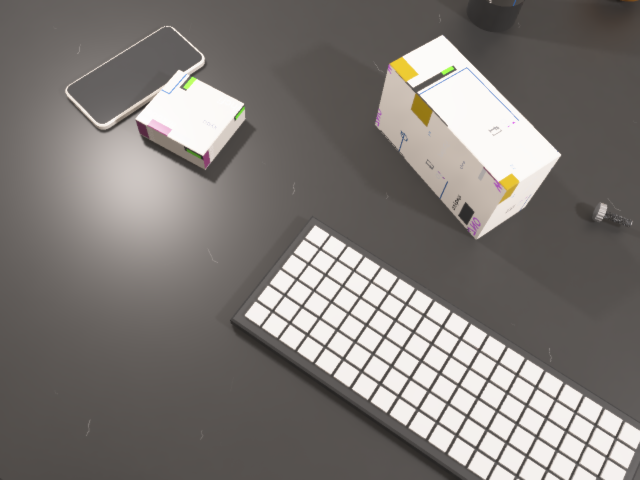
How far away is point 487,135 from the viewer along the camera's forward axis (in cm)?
60.1

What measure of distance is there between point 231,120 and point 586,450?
446mm

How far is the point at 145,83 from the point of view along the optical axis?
0.713 metres

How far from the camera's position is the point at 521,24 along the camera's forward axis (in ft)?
2.611

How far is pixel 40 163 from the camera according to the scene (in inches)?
26.44

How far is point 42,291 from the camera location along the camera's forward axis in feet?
2.011

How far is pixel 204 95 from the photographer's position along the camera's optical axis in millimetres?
688

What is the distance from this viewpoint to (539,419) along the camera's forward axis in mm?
573

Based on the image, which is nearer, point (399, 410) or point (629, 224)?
point (399, 410)

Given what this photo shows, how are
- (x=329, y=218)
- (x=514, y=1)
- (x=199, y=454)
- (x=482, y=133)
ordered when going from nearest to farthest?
(x=199, y=454), (x=482, y=133), (x=329, y=218), (x=514, y=1)

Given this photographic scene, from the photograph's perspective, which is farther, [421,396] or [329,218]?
[329,218]

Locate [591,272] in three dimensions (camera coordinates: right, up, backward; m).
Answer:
(0.265, -0.032, -0.657)

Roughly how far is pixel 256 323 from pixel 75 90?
1.060 feet

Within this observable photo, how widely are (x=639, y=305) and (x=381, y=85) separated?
1.140 feet

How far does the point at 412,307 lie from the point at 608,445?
0.200m

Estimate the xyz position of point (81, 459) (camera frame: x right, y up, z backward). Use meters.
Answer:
(-0.196, -0.180, -0.552)

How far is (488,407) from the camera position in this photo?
22.64 inches
